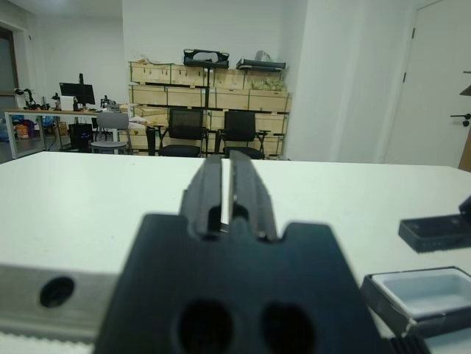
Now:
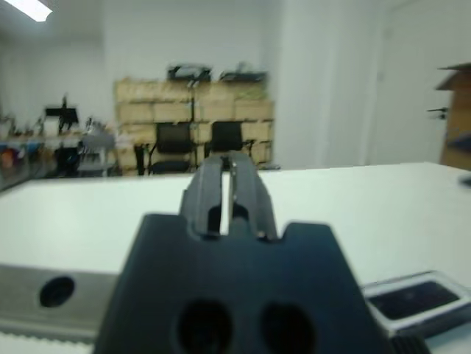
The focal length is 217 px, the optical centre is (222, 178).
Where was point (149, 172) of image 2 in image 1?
[159, 154]
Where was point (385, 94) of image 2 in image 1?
[409, 95]
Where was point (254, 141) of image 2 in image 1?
[267, 132]
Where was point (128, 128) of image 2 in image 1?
[142, 109]
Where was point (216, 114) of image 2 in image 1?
[231, 102]
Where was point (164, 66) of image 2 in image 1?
[181, 50]
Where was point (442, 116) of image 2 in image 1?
[465, 122]
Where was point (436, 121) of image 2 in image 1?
[459, 127]
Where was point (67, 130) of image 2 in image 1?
[82, 107]
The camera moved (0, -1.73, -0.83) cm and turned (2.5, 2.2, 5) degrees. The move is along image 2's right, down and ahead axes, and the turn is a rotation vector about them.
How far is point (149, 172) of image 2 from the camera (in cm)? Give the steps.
Match in image 1: (159, 154)
Lens distortion: small
Corrected for the turn = (159, 154) rotated by (-2.5, -2.2, -5) degrees = (149, 169)
Disparity in y = 169 − 172 = -3 px, too small to triangulate
Depth ≈ 262.0 cm
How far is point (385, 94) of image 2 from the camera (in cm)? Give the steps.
Match in image 1: (409, 95)
Lens distortion: small
Corrected for the turn = (409, 95) rotated by (-2.5, -2.2, -5) degrees = (385, 93)
Disparity in y = 93 − 94 = -1 px, too small to triangulate
Depth ≈ 270.3 cm
